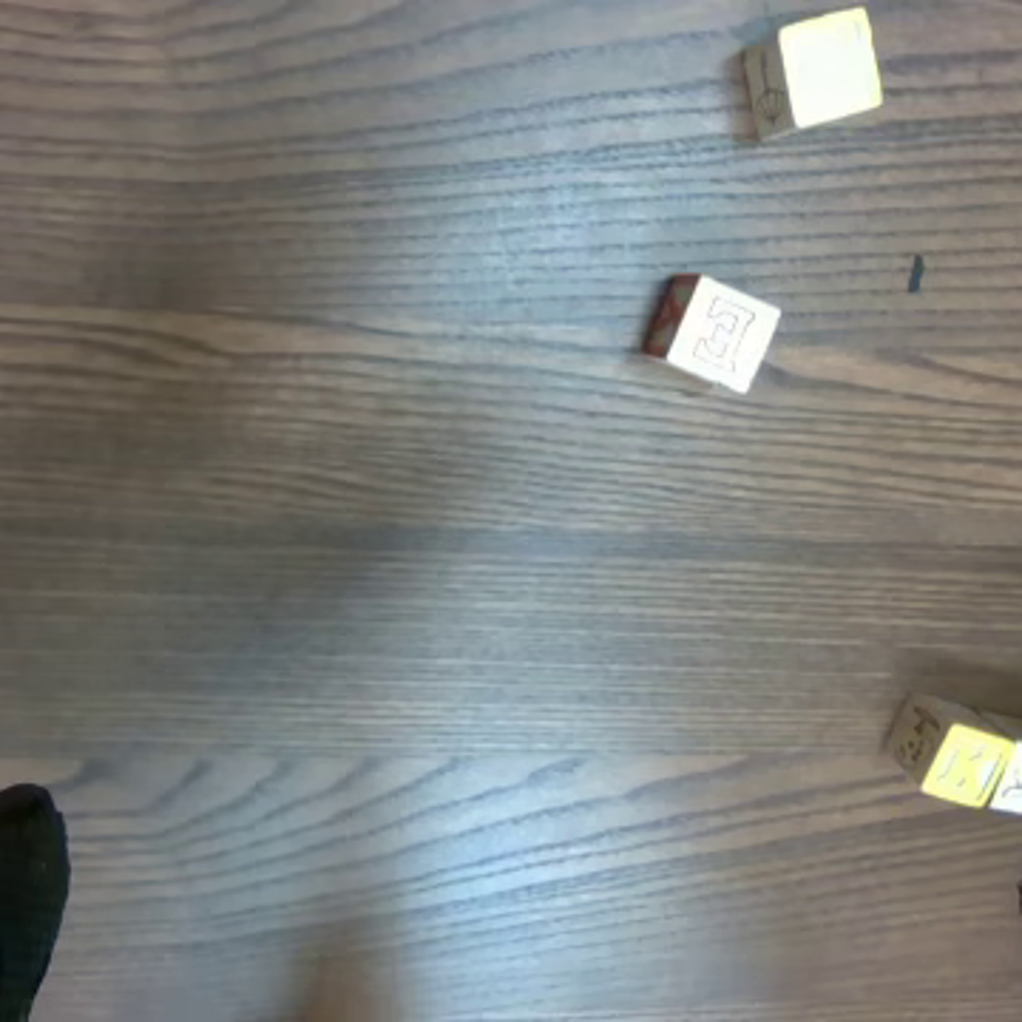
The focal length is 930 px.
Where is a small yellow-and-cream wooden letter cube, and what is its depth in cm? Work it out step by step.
Position in the image: (816, 72)
Edge pixels: (749, 90), (875, 55)
Size in the image = √((875 − 749)² + (90 − 55)²) = 131 px
Actual size ≈ 4.0 cm
Depth = focal length × actual size / size in the image = 930 × 4.0 / 131 = 28.4 cm
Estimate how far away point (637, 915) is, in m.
0.386
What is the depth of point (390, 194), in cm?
30.4
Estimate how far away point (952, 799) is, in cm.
35.6
